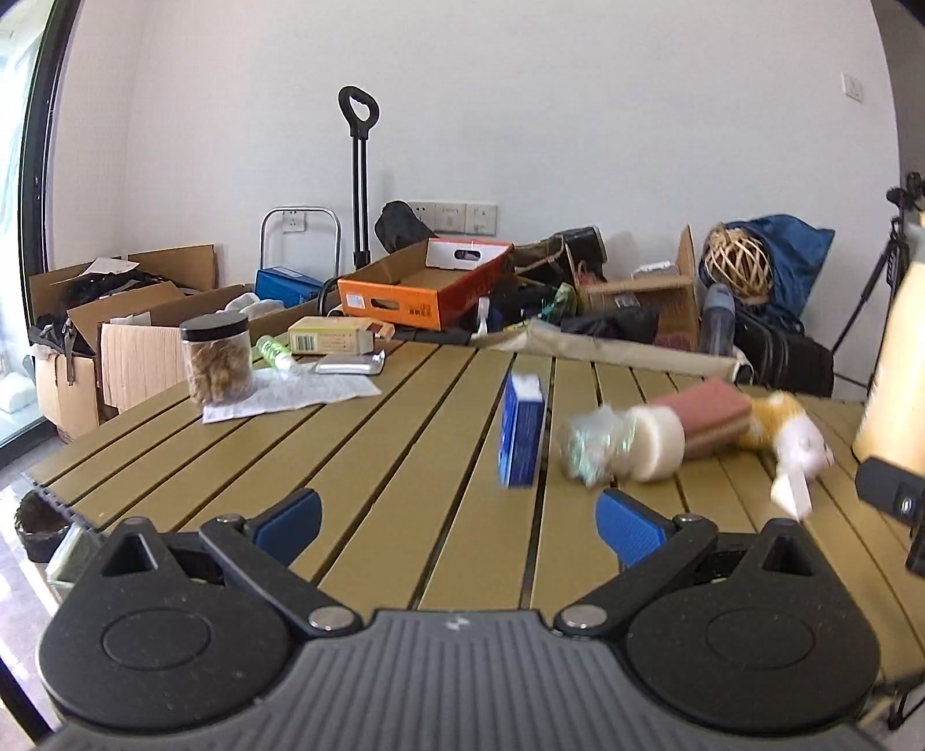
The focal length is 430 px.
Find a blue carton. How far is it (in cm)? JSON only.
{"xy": [522, 431], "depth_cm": 31.6}
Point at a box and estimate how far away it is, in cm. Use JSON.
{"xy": [333, 335], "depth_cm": 60.8}
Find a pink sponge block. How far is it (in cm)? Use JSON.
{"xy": [714, 413], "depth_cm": 35.6}
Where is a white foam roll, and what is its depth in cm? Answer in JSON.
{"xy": [657, 442], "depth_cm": 31.4}
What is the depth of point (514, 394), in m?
0.32
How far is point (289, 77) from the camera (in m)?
1.06
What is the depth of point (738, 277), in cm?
89.6
